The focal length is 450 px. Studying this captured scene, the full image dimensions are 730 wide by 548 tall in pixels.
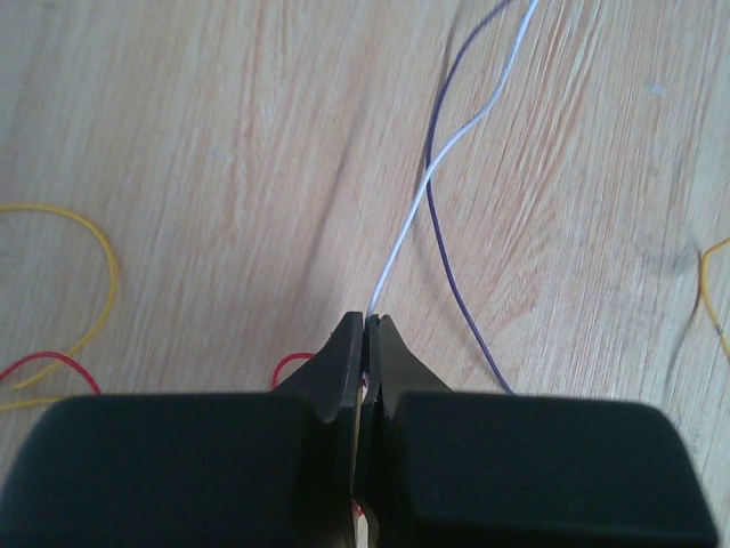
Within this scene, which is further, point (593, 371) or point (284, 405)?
point (593, 371)

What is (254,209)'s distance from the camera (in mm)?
177

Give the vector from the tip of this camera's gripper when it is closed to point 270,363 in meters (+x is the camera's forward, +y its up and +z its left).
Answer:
(0.024, -0.017, 0.030)

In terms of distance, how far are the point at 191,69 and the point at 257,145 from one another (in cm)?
4.1

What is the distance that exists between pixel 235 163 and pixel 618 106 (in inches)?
6.33

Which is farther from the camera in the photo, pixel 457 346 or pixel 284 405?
pixel 457 346

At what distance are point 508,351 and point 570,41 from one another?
0.13m

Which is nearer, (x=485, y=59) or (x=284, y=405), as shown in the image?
(x=284, y=405)

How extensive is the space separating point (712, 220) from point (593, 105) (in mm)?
70

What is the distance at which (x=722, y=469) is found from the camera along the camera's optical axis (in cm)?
18.0

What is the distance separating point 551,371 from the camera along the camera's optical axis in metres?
0.18

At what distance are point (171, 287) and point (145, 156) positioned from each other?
53 millimetres

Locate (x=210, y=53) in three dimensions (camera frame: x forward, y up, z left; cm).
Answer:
(17.9, 8.9, 6.2)

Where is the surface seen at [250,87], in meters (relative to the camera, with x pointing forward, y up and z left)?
(0.179, 0.075, 0.045)

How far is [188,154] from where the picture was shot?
0.18 meters

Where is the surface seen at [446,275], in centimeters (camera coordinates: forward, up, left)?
(17.9, -0.1, -3.3)

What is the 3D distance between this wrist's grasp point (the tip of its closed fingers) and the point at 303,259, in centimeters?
4.0

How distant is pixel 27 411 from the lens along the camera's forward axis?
169mm

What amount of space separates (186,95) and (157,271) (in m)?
0.07

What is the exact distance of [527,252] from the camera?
18.1 centimetres

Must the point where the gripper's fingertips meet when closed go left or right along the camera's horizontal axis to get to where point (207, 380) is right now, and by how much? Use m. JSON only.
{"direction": "left", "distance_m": 0.054}

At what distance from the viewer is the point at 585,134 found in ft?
0.61

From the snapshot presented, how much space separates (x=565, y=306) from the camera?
181mm

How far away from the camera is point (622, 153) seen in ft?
0.61

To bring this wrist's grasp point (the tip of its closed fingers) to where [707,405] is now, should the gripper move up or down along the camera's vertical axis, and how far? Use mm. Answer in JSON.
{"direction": "down", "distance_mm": 37}
